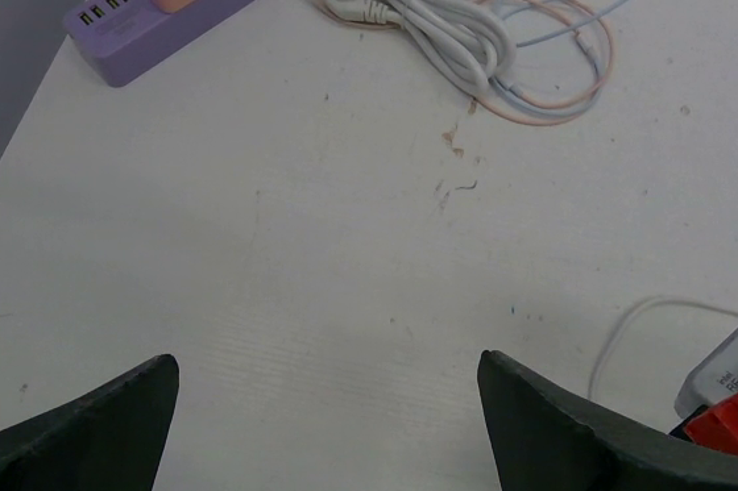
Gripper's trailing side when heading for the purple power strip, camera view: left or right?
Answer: right
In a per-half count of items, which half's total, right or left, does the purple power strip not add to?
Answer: right
